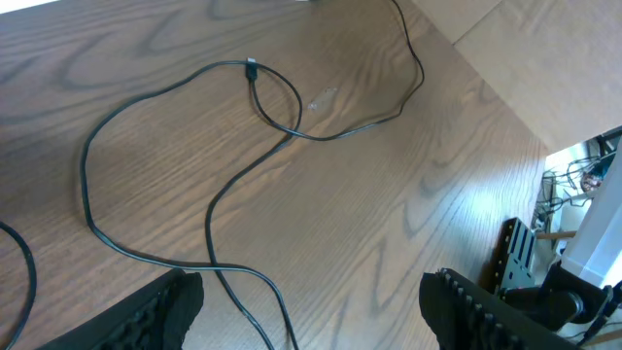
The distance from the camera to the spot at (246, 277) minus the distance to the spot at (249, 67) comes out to -4.8 inches.
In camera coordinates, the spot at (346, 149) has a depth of 20.5 inches.
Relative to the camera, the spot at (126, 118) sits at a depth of 14.9 inches.
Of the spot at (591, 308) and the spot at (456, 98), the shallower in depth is the spot at (591, 308).
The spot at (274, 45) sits 21.2 inches from the camera.
